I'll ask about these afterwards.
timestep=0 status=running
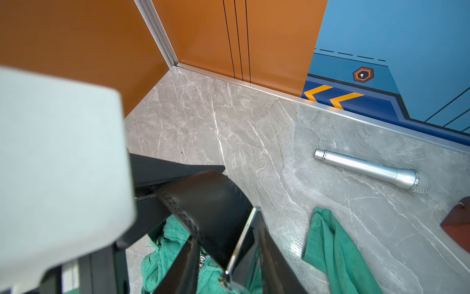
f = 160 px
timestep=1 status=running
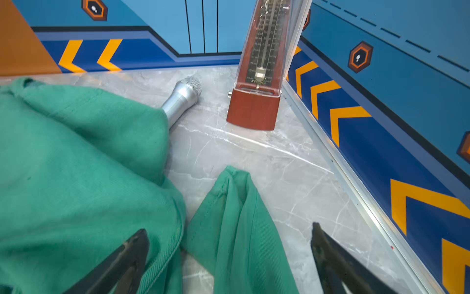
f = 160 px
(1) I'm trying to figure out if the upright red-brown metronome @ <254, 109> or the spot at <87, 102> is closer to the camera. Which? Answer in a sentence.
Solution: Of the spot at <87, 102> and the upright red-brown metronome @ <254, 109>, the one nearer the lens is the spot at <87, 102>.
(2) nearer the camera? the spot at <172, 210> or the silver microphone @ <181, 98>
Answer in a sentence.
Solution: Between the silver microphone @ <181, 98> and the spot at <172, 210>, the nearer to the camera turns out to be the spot at <172, 210>.
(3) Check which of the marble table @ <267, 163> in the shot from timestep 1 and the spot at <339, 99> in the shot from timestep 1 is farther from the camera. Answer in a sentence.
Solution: Comparing the spot at <339, 99> in the shot from timestep 1 and the marble table @ <267, 163> in the shot from timestep 1, the more distant object is the spot at <339, 99> in the shot from timestep 1.
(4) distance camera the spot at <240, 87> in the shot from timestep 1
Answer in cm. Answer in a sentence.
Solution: Looking through the camera, the spot at <240, 87> in the shot from timestep 1 is about 28 cm away.
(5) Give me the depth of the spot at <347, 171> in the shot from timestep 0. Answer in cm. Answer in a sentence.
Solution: The spot at <347, 171> in the shot from timestep 0 lies at roughly 43 cm from the camera.
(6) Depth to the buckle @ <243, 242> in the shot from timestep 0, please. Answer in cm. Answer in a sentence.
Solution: By my estimate, the buckle @ <243, 242> in the shot from timestep 0 is 9 cm from the camera.
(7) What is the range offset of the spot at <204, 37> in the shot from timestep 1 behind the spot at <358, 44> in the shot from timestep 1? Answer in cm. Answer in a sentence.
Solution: The spot at <204, 37> in the shot from timestep 1 is farther from the camera than the spot at <358, 44> in the shot from timestep 1 by 14 cm.
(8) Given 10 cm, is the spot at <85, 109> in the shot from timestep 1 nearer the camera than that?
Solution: No.
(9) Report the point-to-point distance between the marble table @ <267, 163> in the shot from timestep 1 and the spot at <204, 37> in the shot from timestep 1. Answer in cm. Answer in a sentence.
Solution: Taking depth into account, the marble table @ <267, 163> in the shot from timestep 1 and the spot at <204, 37> in the shot from timestep 1 are 35 cm apart.
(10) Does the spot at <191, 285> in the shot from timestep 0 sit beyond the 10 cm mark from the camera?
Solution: No.
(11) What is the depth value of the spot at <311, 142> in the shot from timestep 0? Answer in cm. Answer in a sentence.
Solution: Measured from the camera, the spot at <311, 142> in the shot from timestep 0 is 49 cm away.
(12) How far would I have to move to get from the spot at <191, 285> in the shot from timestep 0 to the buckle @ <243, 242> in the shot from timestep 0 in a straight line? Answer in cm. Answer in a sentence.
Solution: The real-world distance between the spot at <191, 285> in the shot from timestep 0 and the buckle @ <243, 242> in the shot from timestep 0 is approximately 3 cm.
